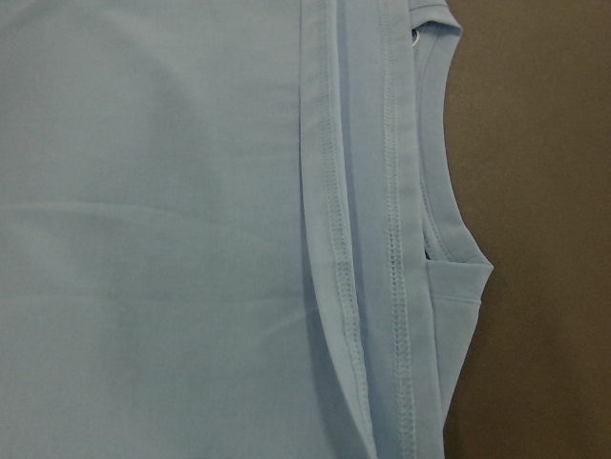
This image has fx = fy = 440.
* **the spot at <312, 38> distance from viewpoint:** 293 millimetres
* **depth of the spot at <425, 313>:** 212 millimetres
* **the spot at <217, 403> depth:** 203 millimetres
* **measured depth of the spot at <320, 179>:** 246 millimetres
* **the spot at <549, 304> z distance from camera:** 214 millimetres
